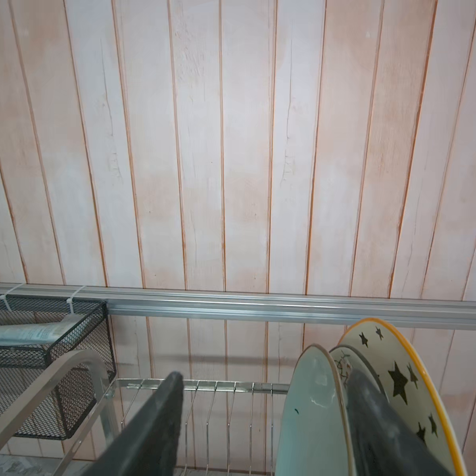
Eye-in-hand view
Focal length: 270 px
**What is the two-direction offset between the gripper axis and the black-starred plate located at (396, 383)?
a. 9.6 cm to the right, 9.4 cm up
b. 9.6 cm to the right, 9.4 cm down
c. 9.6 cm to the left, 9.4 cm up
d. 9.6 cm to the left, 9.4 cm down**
b

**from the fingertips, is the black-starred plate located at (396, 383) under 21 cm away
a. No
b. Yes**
b

